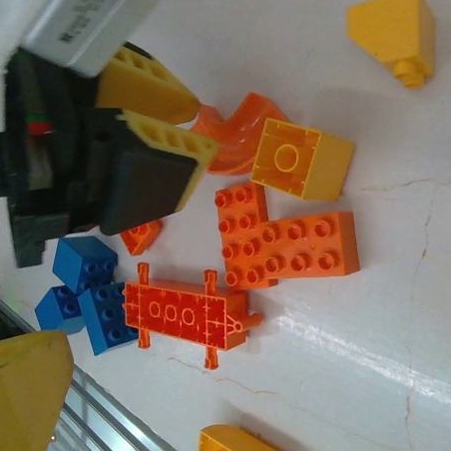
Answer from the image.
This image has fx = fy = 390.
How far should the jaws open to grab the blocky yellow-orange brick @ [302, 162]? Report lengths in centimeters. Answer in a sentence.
Side to side, the width of the blocky yellow-orange brick @ [302, 162] is about 3.1 cm.

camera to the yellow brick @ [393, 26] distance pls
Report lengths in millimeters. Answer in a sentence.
The yellow brick @ [393, 26] has a depth from the camera of 164 mm.

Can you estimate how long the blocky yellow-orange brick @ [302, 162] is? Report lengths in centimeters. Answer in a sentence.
At full length, the blocky yellow-orange brick @ [302, 162] measures close to 4.7 cm.

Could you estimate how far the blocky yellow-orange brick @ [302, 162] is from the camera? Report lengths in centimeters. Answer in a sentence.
From where the picture was taken, the blocky yellow-orange brick @ [302, 162] is about 18.1 cm away.

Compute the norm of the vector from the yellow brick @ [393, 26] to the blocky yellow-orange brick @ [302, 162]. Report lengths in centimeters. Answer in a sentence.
The direct distance between the yellow brick @ [393, 26] and the blocky yellow-orange brick @ [302, 162] works out to 6.8 cm.

